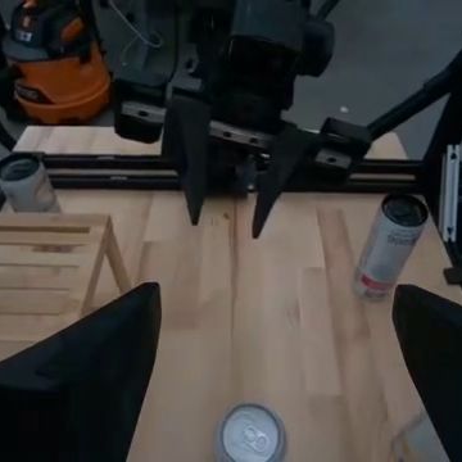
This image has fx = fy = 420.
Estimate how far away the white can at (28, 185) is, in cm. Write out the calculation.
Real size ≈ 5.5 cm
Endpoints: (6, 195), (48, 177)
Size in pixels = √((48 − 6)² + (195 − 177)²) = 46 px
Depth = focal length × real size ÷ size in pixels = 420 × 5.5 ÷ 46 = 50.2 cm
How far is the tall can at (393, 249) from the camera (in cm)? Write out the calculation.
Real size ≈ 5.2 cm
Endpoints: (368, 239), (408, 255)
Size in pixels = √((408 − 368)² + (255 − 239)²) = 43 px
Depth = focal length × real size ÷ size in pixels = 420 × 5.2 ÷ 43 = 50.8 cm
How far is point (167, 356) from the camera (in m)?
0.527
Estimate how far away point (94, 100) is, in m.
2.306
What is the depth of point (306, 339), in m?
0.548
